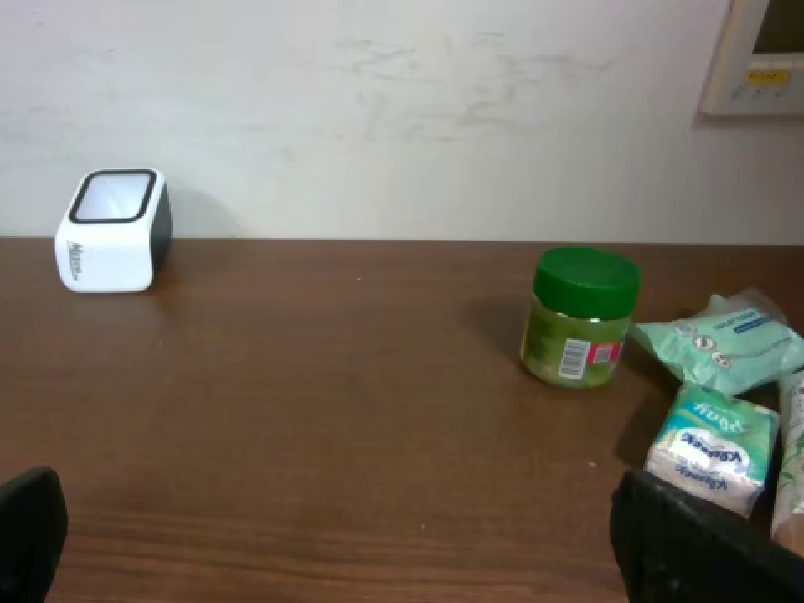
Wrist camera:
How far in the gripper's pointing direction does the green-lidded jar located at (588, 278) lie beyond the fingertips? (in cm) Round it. 25cm
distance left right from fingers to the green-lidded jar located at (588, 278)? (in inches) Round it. 6in right
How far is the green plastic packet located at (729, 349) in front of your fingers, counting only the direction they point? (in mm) 250mm
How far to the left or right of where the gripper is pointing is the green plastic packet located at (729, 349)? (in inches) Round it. 11in right
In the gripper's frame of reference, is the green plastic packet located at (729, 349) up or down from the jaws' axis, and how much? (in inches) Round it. 4in down
